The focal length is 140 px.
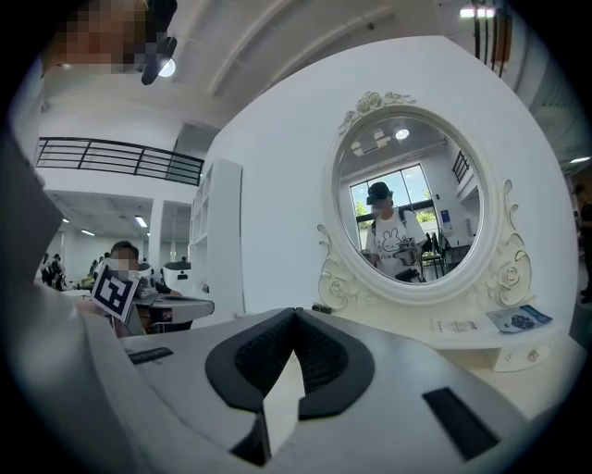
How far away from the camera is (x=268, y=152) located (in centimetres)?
84.3

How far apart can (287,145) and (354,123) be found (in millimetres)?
424

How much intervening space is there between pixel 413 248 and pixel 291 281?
1.649 ft

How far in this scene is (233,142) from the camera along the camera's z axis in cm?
142.1

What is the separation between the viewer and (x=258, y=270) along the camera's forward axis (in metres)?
0.833

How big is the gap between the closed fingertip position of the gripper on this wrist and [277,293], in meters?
0.645

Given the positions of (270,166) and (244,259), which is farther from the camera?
(244,259)

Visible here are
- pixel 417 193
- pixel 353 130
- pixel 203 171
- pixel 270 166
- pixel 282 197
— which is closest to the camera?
pixel 417 193

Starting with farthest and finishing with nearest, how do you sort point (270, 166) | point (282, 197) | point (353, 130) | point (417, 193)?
1. point (270, 166)
2. point (282, 197)
3. point (353, 130)
4. point (417, 193)

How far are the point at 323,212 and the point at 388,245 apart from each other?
9.60 inches

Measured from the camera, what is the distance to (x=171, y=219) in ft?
10.450

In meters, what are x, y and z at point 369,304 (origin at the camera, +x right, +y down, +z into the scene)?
(0.222, 0.205, 0.368)

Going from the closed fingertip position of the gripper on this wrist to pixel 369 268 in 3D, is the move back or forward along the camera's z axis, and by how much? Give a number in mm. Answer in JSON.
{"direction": "forward", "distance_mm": 267}

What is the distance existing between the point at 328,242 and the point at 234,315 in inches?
34.81

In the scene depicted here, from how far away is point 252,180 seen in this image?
0.954m

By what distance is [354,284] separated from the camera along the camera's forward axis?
0.405 meters

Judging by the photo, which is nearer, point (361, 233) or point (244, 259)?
point (361, 233)

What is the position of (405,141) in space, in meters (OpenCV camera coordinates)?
(0.361, -0.312, 0.335)

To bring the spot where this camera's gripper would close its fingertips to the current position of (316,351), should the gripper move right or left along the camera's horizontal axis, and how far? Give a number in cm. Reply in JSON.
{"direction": "right", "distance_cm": 2.1}

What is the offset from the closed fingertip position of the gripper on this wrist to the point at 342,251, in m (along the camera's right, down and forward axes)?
(0.155, -0.005, 0.322)

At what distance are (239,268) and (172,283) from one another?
1.550 meters

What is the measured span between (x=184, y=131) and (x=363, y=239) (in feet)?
18.285

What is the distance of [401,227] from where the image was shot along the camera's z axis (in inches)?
13.77

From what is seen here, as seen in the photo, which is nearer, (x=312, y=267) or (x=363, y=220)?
(x=363, y=220)

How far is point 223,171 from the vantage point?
3.238 feet

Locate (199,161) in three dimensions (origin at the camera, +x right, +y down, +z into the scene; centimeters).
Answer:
(-256.0, -198.2, 301.4)

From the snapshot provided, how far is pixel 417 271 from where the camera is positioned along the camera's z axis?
0.307 m
